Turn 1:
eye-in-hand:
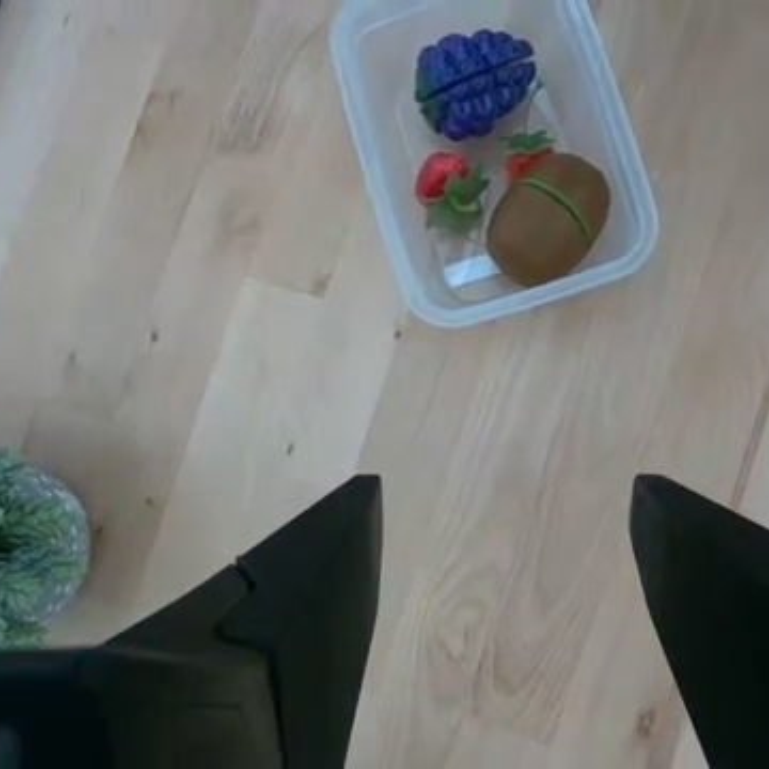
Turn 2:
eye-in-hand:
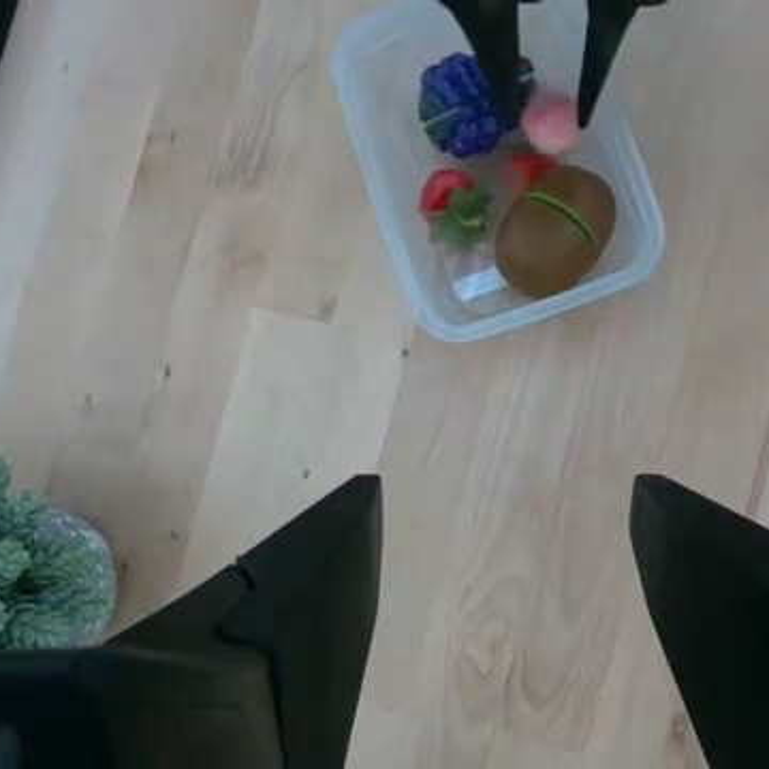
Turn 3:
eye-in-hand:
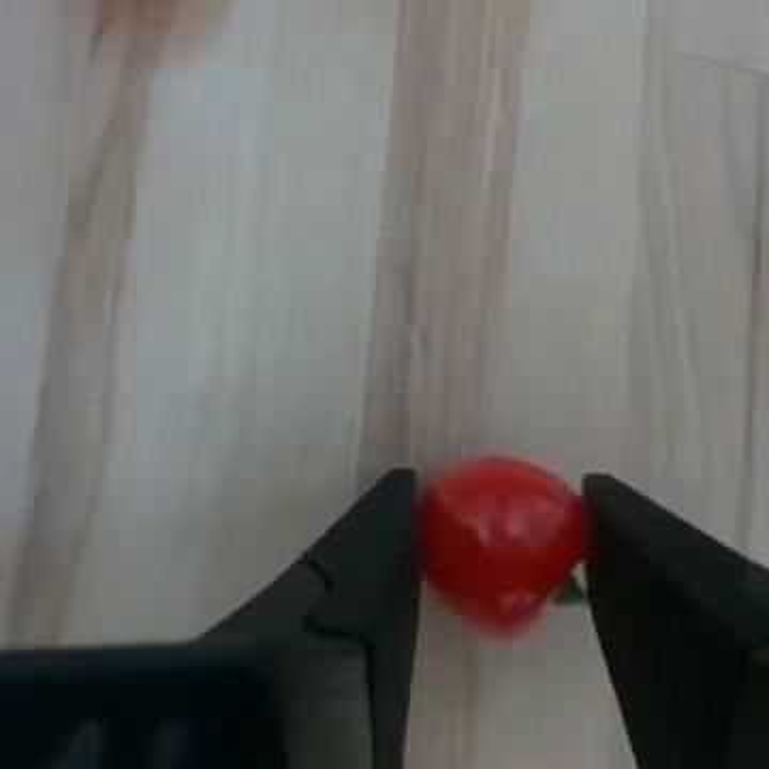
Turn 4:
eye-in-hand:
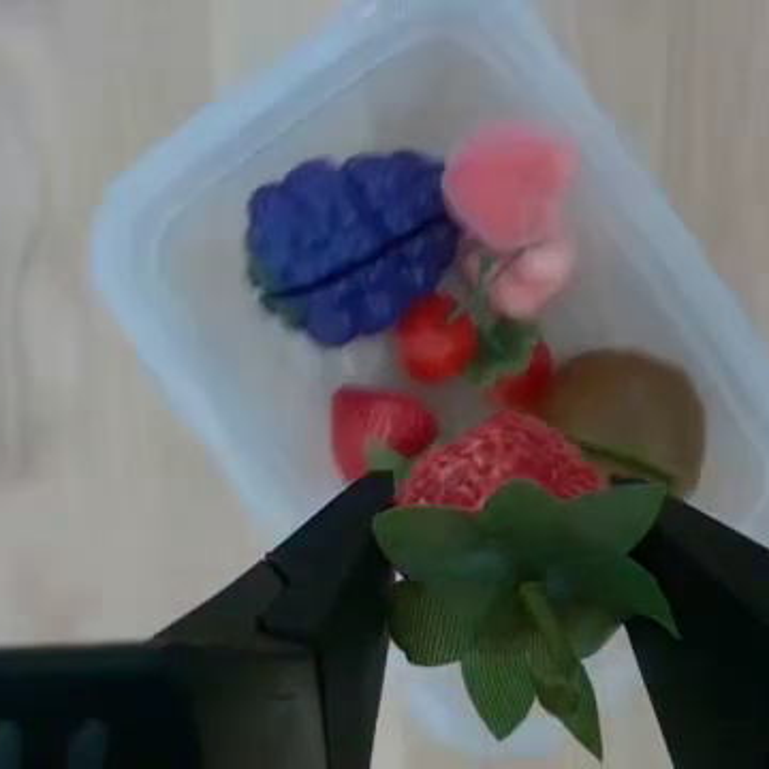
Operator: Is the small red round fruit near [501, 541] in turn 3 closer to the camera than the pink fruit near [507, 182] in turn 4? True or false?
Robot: true
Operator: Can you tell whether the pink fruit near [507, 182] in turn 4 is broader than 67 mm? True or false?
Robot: false
